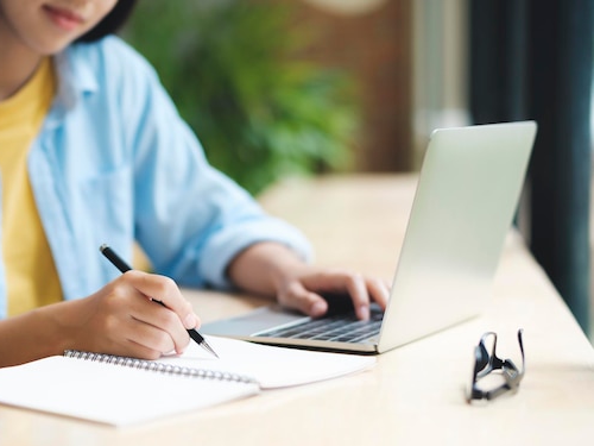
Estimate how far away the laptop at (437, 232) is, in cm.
102.7
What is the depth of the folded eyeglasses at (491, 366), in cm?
85.7
